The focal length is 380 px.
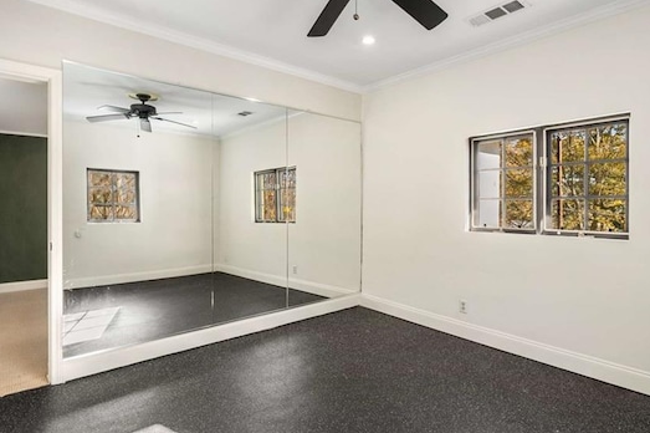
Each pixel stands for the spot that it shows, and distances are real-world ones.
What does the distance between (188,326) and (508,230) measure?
3162 mm

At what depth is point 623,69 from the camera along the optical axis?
287 centimetres

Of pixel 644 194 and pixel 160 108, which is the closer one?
pixel 644 194

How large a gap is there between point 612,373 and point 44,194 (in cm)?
785

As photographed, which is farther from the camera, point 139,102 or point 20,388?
point 139,102

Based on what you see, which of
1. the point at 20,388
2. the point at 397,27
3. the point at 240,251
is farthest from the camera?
the point at 240,251

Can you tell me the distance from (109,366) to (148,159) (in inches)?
72.5

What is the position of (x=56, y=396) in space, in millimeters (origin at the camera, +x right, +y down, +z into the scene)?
(-1853, 1240, 2550)

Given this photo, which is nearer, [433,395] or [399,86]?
[433,395]

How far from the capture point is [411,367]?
312 centimetres

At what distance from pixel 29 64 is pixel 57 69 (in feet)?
0.55

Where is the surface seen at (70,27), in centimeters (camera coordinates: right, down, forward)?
(-189, -139, 284)

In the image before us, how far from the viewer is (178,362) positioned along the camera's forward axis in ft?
10.3

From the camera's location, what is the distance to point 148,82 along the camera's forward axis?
3253 mm

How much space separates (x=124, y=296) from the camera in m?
3.39

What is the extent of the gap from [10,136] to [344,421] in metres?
6.89

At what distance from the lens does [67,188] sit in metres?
2.91

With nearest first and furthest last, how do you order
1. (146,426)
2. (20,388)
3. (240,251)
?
(146,426) → (20,388) → (240,251)

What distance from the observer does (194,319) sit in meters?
3.65

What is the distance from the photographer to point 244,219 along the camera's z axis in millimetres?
4247

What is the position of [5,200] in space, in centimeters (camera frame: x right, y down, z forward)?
(-510, -24, 599)

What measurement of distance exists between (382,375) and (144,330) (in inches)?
82.6

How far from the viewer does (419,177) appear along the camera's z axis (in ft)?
14.0
